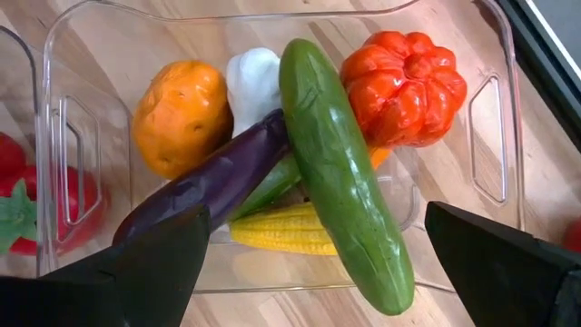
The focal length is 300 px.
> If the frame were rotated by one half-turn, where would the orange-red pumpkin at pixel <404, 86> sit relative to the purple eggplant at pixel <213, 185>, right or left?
left
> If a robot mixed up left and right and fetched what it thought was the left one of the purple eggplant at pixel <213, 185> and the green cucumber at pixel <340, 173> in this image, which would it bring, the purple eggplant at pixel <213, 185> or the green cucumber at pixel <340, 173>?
the green cucumber
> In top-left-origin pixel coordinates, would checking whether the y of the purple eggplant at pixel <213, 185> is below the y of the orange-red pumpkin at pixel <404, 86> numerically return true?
no
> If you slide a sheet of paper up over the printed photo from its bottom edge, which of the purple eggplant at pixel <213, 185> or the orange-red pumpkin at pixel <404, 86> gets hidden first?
the purple eggplant
